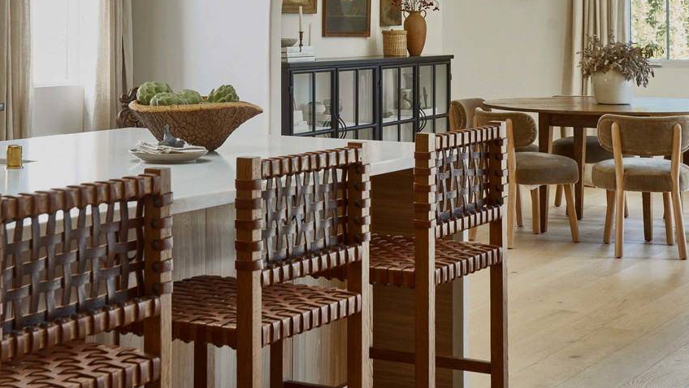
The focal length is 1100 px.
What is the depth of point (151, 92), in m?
3.084
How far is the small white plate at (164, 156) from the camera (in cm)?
288.9
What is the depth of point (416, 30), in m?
7.840
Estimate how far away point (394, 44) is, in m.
7.742
